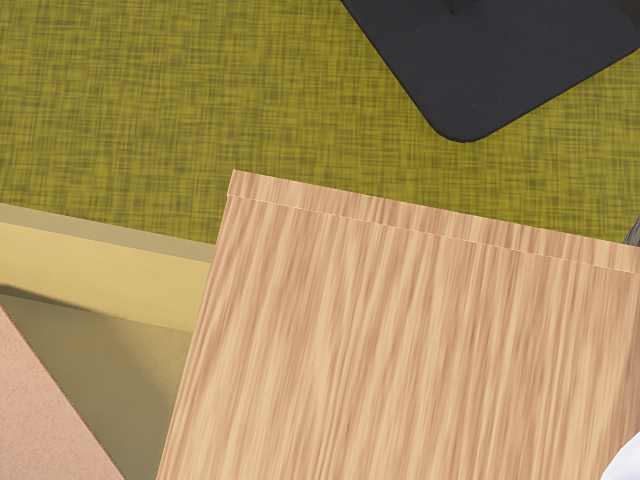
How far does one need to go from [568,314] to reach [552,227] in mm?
346

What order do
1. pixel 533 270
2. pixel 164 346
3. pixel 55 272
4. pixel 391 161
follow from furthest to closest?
1. pixel 391 161
2. pixel 164 346
3. pixel 55 272
4. pixel 533 270

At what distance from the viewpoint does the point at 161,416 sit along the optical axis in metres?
0.591

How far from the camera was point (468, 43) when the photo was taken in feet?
2.732

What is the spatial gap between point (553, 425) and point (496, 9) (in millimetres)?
456

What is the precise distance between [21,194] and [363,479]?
17.16 inches

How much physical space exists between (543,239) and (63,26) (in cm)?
48.0

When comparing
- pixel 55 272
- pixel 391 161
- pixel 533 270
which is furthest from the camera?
pixel 391 161

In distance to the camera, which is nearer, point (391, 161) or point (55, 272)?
point (55, 272)

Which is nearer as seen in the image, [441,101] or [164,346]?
[164,346]

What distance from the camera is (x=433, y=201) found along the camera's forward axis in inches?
31.63

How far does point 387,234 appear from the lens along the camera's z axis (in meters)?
0.468

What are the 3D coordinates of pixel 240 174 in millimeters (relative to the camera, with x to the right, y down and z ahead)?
(-30, -25, 476)

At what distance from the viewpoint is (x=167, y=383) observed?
0.596 metres

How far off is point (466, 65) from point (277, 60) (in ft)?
0.407

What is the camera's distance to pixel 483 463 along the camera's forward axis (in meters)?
0.438

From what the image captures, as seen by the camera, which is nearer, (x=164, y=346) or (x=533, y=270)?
(x=533, y=270)

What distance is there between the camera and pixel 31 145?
81.7 cm

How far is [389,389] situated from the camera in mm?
447

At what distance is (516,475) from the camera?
1.433 ft

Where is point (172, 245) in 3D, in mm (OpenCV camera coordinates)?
(-59, 2, 507)

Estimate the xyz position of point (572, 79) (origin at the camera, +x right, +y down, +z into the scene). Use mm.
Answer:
(164, -104, 823)

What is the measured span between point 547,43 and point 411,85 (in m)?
0.095
